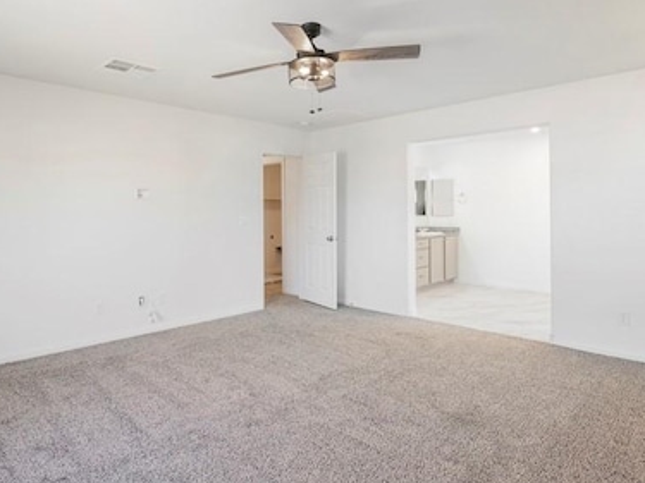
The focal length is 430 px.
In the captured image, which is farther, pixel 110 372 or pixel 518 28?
pixel 110 372

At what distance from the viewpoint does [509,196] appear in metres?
7.64

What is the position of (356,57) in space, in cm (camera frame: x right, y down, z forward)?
(20, -117, 267)

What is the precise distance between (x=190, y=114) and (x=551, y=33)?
386 centimetres

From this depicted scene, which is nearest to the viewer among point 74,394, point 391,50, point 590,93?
point 391,50

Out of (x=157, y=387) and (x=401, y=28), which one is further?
(x=157, y=387)

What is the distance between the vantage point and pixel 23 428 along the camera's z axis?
2746mm

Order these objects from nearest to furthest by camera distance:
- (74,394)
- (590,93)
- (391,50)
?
(391,50), (74,394), (590,93)

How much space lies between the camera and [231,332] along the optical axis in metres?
4.91

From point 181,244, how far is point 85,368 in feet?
5.94

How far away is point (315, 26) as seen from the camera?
2702 mm

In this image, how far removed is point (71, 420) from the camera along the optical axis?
2871 mm

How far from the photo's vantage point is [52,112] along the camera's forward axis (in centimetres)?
403

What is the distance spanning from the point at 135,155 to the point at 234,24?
2.49m

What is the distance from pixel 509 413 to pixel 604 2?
2701mm

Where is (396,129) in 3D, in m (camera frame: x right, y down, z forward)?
(0.96, -1.52, 5.75)

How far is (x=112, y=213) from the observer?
4531mm

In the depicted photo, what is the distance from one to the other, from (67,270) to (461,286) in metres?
6.34

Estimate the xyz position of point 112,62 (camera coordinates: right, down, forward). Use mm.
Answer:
(-1801, -1531, 3446)

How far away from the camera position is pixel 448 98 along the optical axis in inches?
192

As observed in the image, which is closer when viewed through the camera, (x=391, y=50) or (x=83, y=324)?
(x=391, y=50)

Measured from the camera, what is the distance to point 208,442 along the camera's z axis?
2.64 metres

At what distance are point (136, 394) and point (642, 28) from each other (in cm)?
453
